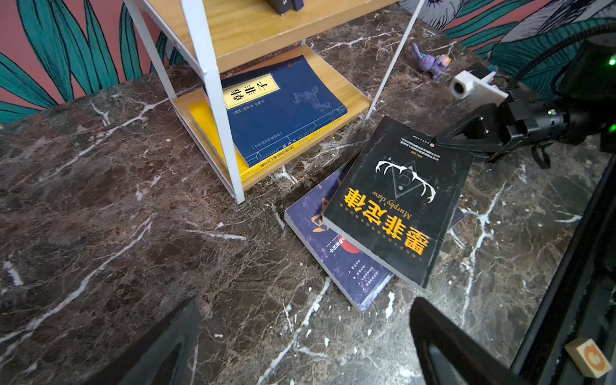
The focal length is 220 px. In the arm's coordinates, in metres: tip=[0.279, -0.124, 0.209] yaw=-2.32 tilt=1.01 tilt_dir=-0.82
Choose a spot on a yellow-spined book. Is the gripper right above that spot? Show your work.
Yellow-spined book: pixel (200, 108)
Where the gripper would land: (286, 319)
Gap right in the image ≈ -0.141 m
Gap up in the image ≈ 0.259 m
Image right, in the arm's axes = (cos(yaw), sin(yaw)) = (cos(-2.32), sin(-2.32)) = (-0.681, -0.732)
Image up, in the arm's axes = (-sin(yaw), cos(yaw)) = (0.732, -0.681)
Move = gap right × image right + gap up × image up = -0.141 × (-0.681, -0.732) + 0.259 × (0.732, -0.681) = (0.286, -0.073) m
New position = tip + move = (0.279, -0.124) + (0.286, -0.073) = (0.565, -0.197) m
Distance to move = √(0.286² + (-0.073)²) = 0.295 m
Lined up (within 0.02 m)? 0.295 ≥ 0.02, so no
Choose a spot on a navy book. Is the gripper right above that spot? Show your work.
Navy book: pixel (281, 103)
Where the gripper would land: (286, 319)
Gap right in the image ≈ -0.020 m
Gap up in the image ≈ 0.271 m
Image right, in the arm's axes = (cos(yaw), sin(yaw)) = (cos(-2.32), sin(-2.32)) = (-0.681, -0.732)
Image up, in the arm's axes = (-sin(yaw), cos(yaw)) = (0.732, -0.681)
Move = gap right × image right + gap up × image up = -0.020 × (-0.681, -0.732) + 0.271 × (0.732, -0.681) = (0.212, -0.170) m
New position = tip + move = (0.279, -0.124) + (0.212, -0.170) = (0.491, -0.294) m
Distance to move = √(0.212² + (-0.170)²) = 0.272 m
Lined up (within 0.02 m)? 0.272 ≥ 0.02, so no
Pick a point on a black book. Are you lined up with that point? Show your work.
Black book: pixel (394, 201)
Where the gripper would land: (286, 319)
Gap right in the image ≈ 0.141 m
Gap up in the image ≈ 0.129 m
Image right, in the arm's axes = (cos(yaw), sin(yaw)) = (cos(-2.32), sin(-2.32)) = (-0.681, -0.732)
Image up, in the arm's axes = (-sin(yaw), cos(yaw)) = (0.732, -0.681)
Move = gap right × image right + gap up × image up = 0.141 × (-0.681, -0.732) + 0.129 × (0.732, -0.681) = (-0.002, -0.191) m
New position = tip + move = (0.279, -0.124) + (-0.002, -0.191) = (0.277, -0.315) m
Distance to move = √((-0.002)² + (-0.191)²) = 0.191 m
Lined up (within 0.02 m)? 0.191 ≥ 0.02, so no
